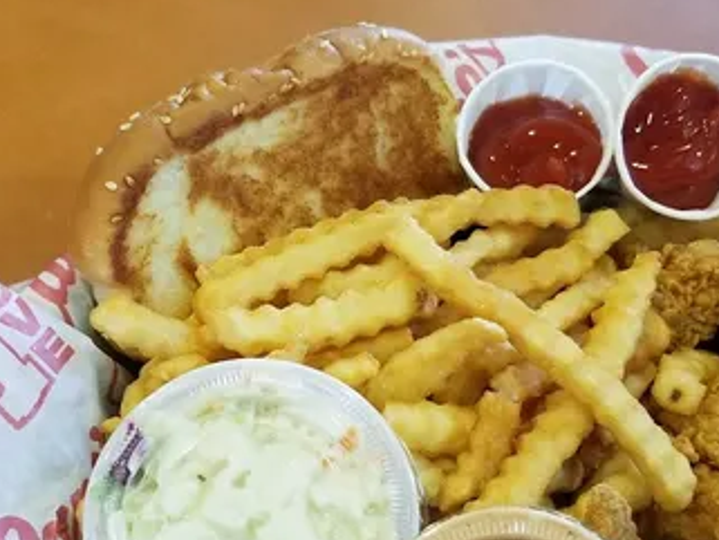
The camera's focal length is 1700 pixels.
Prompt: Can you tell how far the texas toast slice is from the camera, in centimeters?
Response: 45.6 cm

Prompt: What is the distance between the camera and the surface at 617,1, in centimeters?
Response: 55.5 cm

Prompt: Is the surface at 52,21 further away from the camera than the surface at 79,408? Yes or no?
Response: Yes

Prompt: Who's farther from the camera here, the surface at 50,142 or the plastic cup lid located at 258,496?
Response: The surface at 50,142

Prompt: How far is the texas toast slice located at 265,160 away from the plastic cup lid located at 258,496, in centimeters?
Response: 11.5 cm

